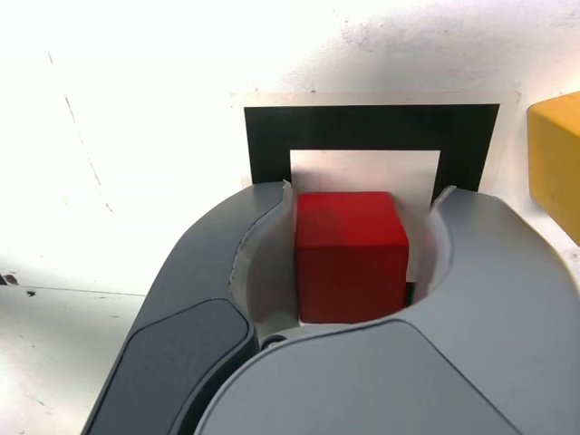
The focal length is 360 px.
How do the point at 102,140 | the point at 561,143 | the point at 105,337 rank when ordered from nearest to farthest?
1. the point at 561,143
2. the point at 102,140
3. the point at 105,337

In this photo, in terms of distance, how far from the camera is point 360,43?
126 millimetres

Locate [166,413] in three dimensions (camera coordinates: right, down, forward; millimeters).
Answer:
(-20, 32, 57)

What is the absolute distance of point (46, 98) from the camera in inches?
6.07

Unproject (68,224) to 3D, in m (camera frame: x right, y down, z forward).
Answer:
(-0.119, 0.003, 0.191)

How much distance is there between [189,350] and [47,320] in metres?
0.23

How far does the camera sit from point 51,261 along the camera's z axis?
208 mm

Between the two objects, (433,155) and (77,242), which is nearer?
(433,155)

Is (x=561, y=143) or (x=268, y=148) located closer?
(x=561, y=143)

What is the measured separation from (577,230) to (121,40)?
0.18 m

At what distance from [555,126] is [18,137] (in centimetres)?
22.1

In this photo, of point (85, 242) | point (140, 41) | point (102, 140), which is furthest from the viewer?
point (85, 242)

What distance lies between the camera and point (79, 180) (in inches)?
6.88

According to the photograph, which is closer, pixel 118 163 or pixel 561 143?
pixel 561 143

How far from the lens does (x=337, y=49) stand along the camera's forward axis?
128 millimetres

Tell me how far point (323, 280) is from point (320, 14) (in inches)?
3.71

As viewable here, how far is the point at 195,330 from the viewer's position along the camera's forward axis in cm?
6.9

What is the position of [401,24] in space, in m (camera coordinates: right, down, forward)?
(0.040, -0.067, 0.121)

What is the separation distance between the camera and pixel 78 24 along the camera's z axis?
13.6 centimetres

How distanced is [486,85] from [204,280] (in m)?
0.12

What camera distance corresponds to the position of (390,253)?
12.2 centimetres

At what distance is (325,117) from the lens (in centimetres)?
14.2
